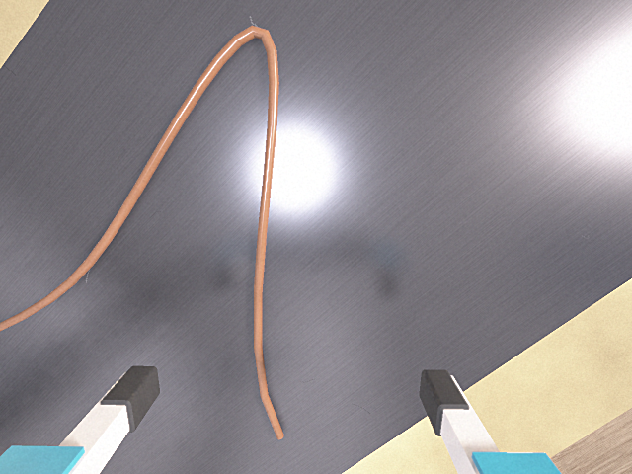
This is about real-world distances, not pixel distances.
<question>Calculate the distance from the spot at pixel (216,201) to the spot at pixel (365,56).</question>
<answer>Around 9.1 centimetres.</answer>
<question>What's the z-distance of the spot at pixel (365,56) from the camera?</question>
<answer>Around 13.2 centimetres.</answer>
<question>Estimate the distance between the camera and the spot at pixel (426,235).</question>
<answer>Around 15.1 centimetres.</answer>
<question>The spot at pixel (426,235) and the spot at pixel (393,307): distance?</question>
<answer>Around 4.0 centimetres.</answer>
